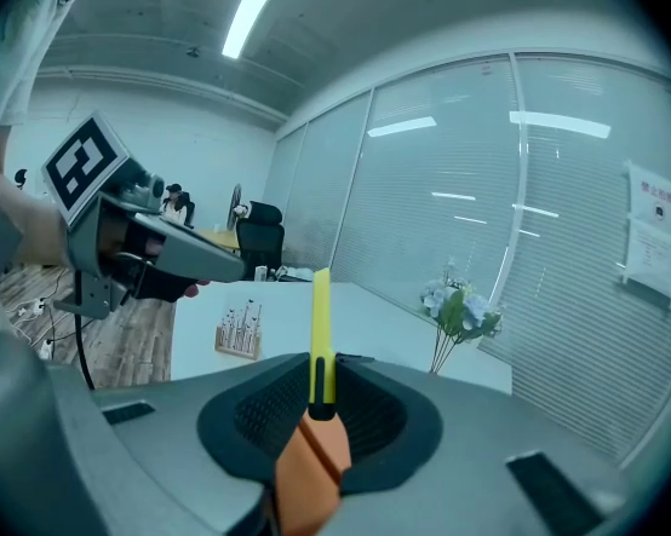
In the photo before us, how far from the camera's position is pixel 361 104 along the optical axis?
1.311 metres

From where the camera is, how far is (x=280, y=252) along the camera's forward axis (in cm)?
162.8

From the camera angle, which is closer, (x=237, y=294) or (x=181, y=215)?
(x=237, y=294)

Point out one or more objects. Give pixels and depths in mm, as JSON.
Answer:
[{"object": "slim yellow utility knife", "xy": [321, 321], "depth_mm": 122}]

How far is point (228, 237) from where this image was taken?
5.456ft

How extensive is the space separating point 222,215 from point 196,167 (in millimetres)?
952

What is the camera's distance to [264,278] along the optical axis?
110.6 cm

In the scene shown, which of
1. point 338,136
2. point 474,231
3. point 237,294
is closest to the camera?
point 237,294

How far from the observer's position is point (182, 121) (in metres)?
1.894

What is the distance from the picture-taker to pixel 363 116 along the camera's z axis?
4.225 feet

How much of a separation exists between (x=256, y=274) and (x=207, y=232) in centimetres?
110.6

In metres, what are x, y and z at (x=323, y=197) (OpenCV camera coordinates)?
(-0.103, -0.661, 1.639)

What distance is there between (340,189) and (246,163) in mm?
2356

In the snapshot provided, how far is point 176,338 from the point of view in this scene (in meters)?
0.328

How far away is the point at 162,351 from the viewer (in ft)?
3.005

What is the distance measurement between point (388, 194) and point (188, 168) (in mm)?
3182

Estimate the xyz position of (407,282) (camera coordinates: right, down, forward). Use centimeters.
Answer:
(40.7, 8.3, 100.0)
